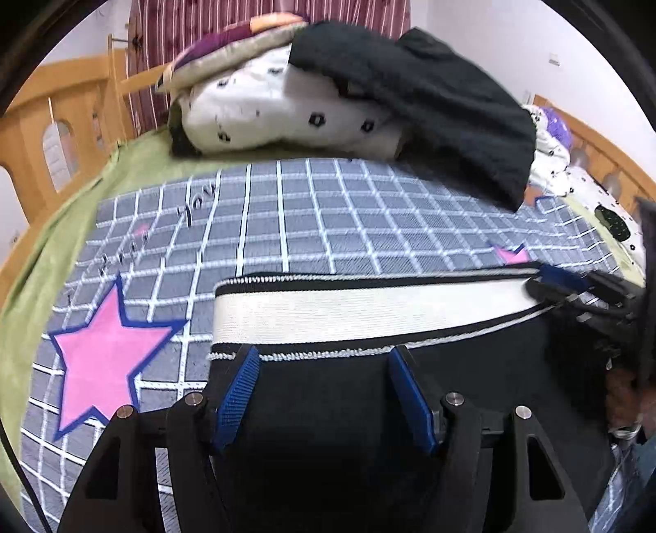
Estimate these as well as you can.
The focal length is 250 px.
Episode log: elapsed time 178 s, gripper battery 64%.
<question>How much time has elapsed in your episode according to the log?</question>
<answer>178 s</answer>
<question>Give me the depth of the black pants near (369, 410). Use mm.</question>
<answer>It's 108 mm away.</answer>
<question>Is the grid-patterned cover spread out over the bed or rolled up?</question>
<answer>Spread out</answer>
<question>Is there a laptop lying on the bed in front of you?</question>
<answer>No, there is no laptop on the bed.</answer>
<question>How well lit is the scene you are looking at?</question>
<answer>The scene is brightly and fairly evenly lit.</answer>
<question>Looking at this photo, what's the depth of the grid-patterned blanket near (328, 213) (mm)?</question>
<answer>Roughly 285 mm.</answer>
